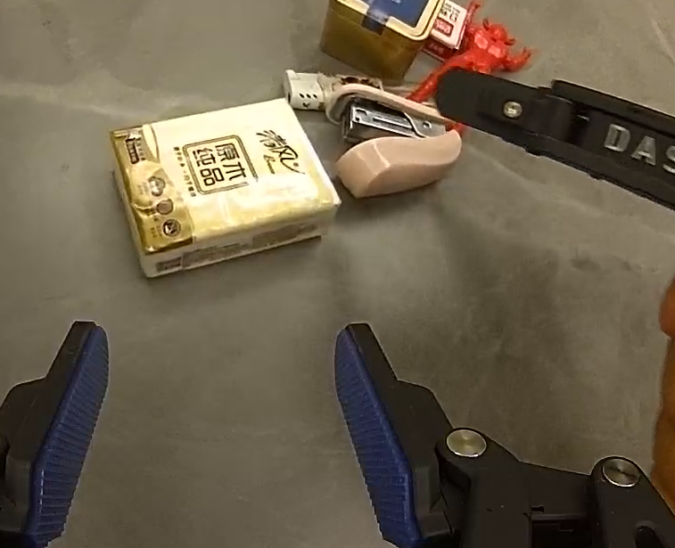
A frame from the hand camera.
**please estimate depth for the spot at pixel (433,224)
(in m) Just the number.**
0.244

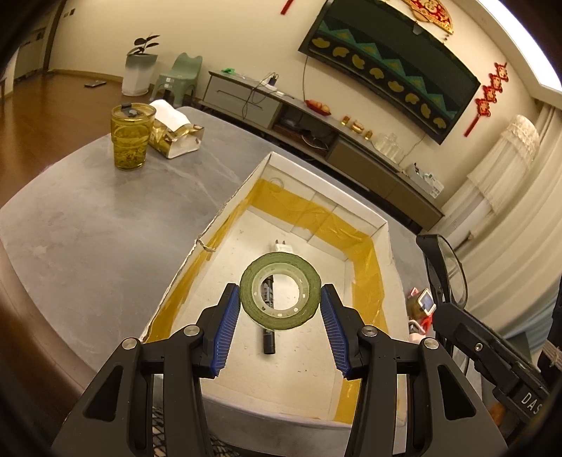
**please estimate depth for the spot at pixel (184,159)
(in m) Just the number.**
0.413

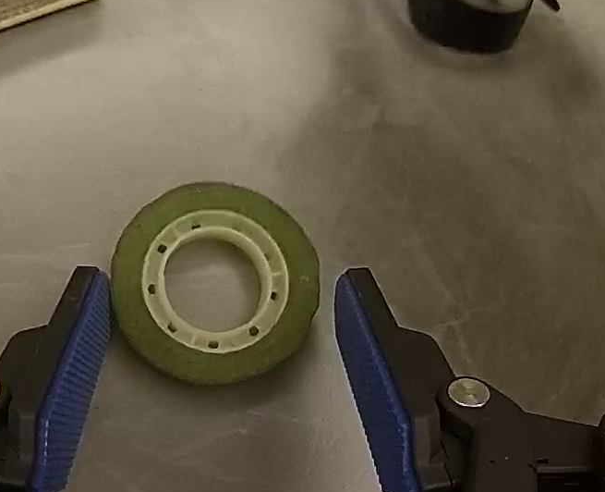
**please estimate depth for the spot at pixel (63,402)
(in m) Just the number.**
0.082

